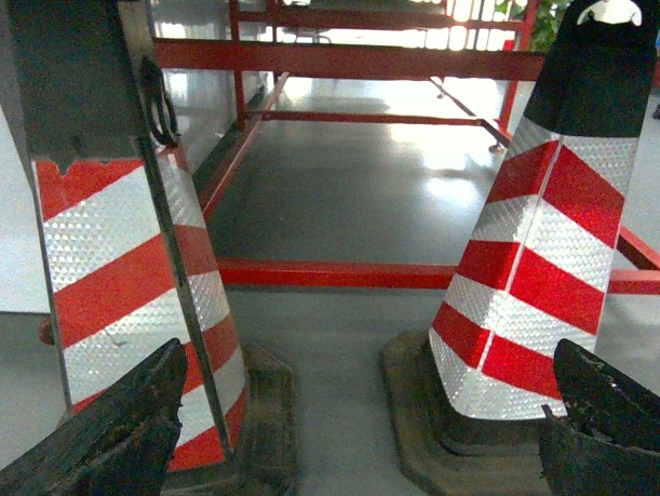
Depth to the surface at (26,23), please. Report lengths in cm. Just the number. 36.3
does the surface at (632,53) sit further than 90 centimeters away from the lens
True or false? false
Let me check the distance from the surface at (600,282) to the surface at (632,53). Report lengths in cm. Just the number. 27.6
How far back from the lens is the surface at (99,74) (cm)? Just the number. 38.2
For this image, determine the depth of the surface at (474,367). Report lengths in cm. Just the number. 62.1
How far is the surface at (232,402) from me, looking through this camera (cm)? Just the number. 60.6
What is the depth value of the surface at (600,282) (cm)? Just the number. 56.9
